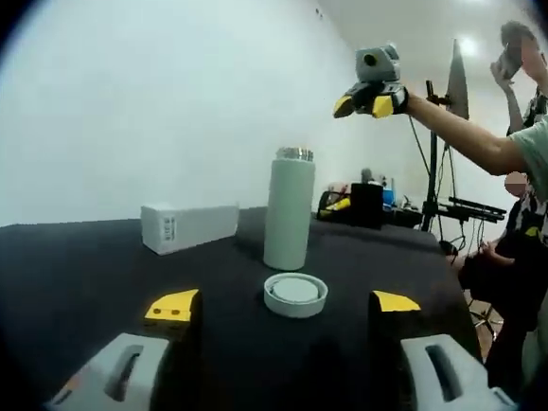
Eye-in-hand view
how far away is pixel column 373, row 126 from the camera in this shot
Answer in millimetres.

around 2075 mm

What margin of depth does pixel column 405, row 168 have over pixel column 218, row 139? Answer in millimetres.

around 1260 mm

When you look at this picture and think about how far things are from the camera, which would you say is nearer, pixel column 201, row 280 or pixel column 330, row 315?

pixel column 330, row 315

